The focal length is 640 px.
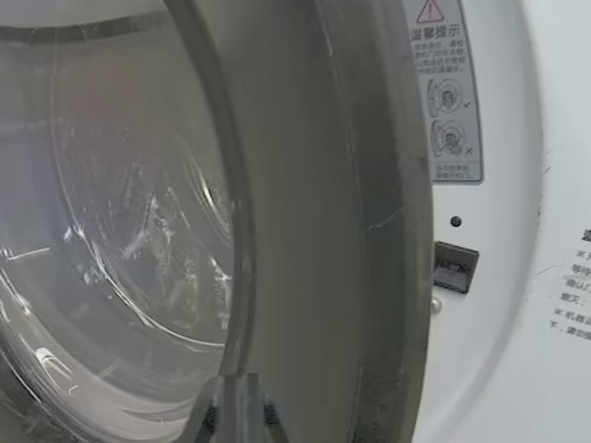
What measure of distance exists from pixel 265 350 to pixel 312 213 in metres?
0.062

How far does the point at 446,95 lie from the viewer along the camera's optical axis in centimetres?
31.0

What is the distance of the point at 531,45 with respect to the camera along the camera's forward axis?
273 millimetres

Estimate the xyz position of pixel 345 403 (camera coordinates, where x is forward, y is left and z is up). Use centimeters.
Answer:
(19.7, -1.6, -5.8)

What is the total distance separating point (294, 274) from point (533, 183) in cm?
13.5

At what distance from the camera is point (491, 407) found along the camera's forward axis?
31.3 cm

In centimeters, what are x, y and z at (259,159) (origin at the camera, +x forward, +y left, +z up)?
(21.2, 1.2, 2.0)

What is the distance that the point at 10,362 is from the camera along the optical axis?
17.49 inches

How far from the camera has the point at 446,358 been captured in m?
0.336

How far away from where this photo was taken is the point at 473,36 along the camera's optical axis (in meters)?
0.298

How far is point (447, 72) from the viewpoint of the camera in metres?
0.307

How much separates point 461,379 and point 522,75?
0.149 meters

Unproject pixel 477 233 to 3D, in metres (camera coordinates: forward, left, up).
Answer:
(0.318, -0.086, -0.007)

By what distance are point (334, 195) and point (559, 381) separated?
0.175m

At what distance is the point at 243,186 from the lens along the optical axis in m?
0.223

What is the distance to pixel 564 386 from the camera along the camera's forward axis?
294 mm
